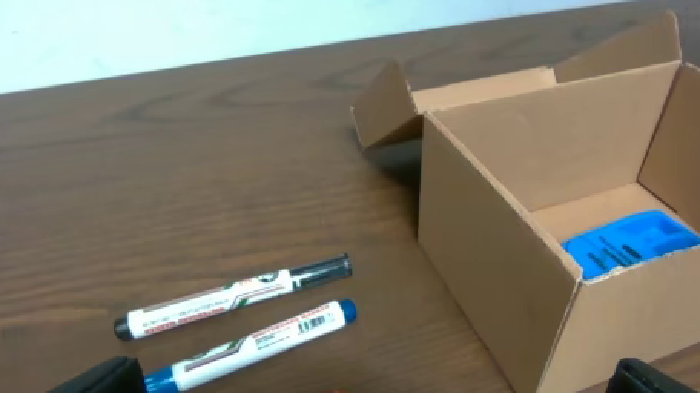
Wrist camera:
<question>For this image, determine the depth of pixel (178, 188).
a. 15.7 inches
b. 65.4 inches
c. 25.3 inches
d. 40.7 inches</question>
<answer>a</answer>
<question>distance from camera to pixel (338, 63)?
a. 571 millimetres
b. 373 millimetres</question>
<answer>a</answer>
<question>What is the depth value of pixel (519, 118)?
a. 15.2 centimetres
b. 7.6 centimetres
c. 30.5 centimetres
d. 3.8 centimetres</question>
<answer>c</answer>
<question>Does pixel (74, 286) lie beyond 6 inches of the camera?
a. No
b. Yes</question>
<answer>b</answer>
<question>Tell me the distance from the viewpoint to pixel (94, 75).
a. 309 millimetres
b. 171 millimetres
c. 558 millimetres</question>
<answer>c</answer>
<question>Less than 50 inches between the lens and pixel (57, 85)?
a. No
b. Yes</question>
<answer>b</answer>
